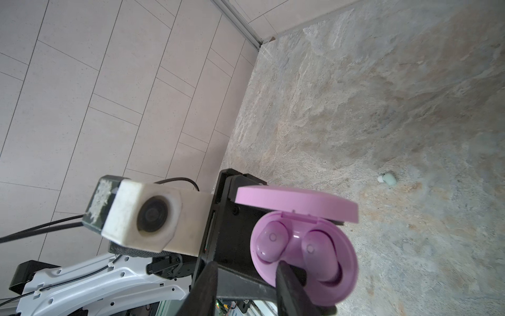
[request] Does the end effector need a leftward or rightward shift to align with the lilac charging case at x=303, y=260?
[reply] right
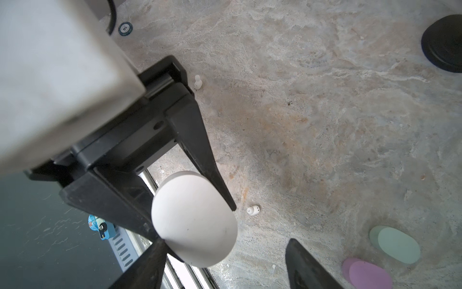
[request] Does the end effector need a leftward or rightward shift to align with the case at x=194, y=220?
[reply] left
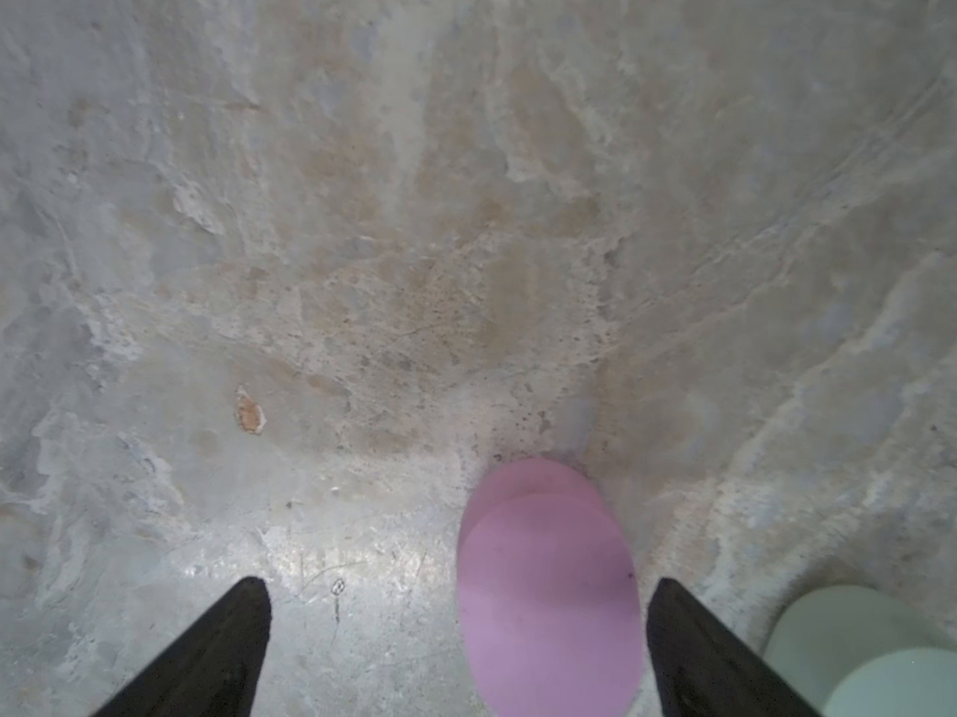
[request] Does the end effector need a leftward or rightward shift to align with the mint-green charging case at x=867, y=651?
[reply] right
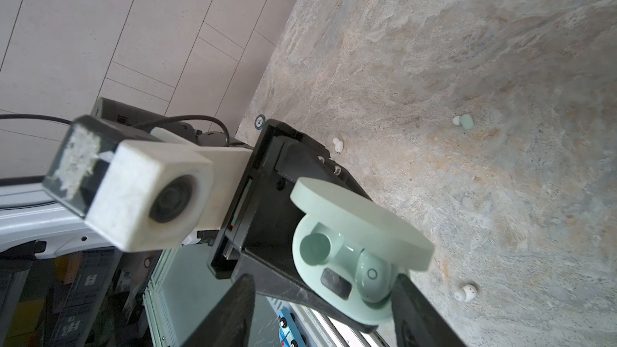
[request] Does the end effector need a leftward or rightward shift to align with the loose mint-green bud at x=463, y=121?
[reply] right
